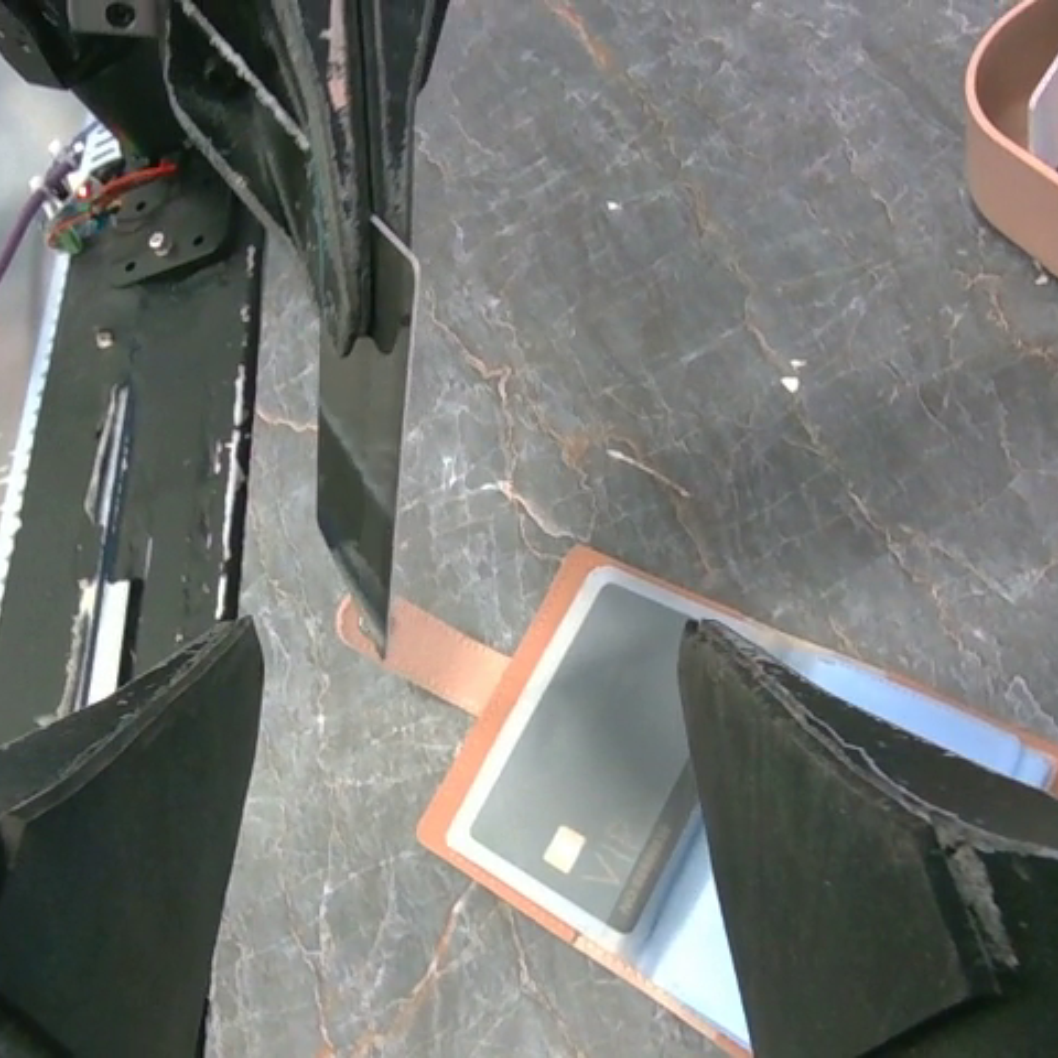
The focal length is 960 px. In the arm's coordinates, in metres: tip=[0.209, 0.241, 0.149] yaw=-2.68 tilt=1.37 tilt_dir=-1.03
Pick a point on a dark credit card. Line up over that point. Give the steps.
Dark credit card: pixel (574, 772)
Where the gripper would land: (647, 796)
Offset right in the image ≈ -0.020 m
Offset up in the image ≈ 0.008 m
Image right, in the arm's axes = (cos(yaw), sin(yaw)) = (cos(-2.68), sin(-2.68)) = (-0.895, -0.445)
Image up, in the arm's axes = (-sin(yaw), cos(yaw)) = (0.445, -0.895)
Move = offset right · image right + offset up · image up = -0.020 · (-0.895, -0.445) + 0.008 · (0.445, -0.895) = (0.021, 0.002) m
New position = tip + move = (0.209, 0.241) + (0.021, 0.002) = (0.230, 0.243) m
Length of the move = √(0.021² + 0.002²) = 0.021 m
Lined up before the move (within 0.02 m)? 0.021 ≥ 0.02, so no
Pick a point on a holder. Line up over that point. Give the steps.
Holder: pixel (541, 673)
Where the gripper would land: (647, 796)
Offset right in the image ≈ -0.030 m
Offset up in the image ≈ 0.038 m
Image right, in the arm's axes = (cos(yaw), sin(yaw)) = (cos(-2.68), sin(-2.68)) = (-0.895, -0.445)
Image up, in the arm's axes = (-sin(yaw), cos(yaw)) = (0.445, -0.895)
Move = offset right · image right + offset up · image up = -0.030 · (-0.895, -0.445) + 0.038 · (0.445, -0.895) = (0.044, -0.021) m
New position = tip + move = (0.209, 0.241) + (0.044, -0.021) = (0.253, 0.220) m
Length of the move = √(0.044² + (-0.021)²) = 0.049 m
Lined up before the move (within 0.02 m)? 0.049 ≥ 0.02, so no
